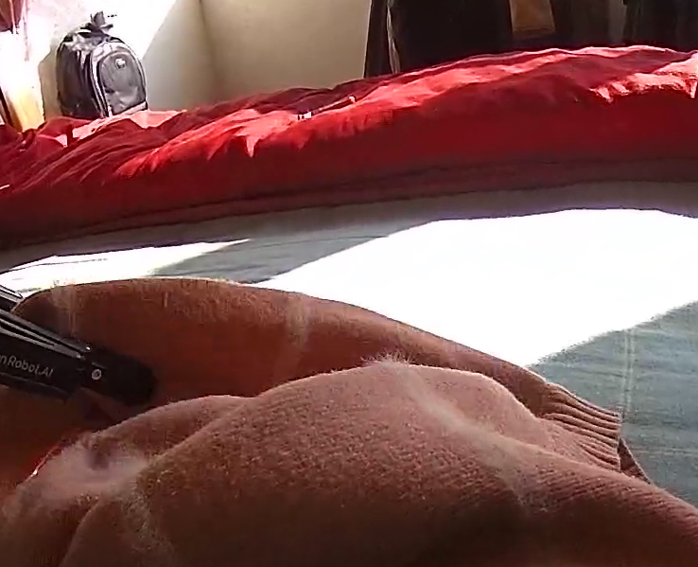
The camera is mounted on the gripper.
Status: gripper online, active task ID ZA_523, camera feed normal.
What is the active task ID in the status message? ZA_523
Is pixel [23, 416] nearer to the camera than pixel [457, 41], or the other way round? pixel [23, 416]
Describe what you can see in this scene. A fuzzy brownish-pink knitted garment lies in the foreground on a pale bed or sheet, with a black gripper reaching in from the left. Behind it is a bunched-up red cover, and a dark backpack stands near the wall in the background. Bright sunlight falls across the sheet and the red cover.
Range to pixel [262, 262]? roughly 79.2cm
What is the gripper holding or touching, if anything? It appears to be touching the brownish-pink knitted garment.
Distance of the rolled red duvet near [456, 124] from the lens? roughly 89.0cm
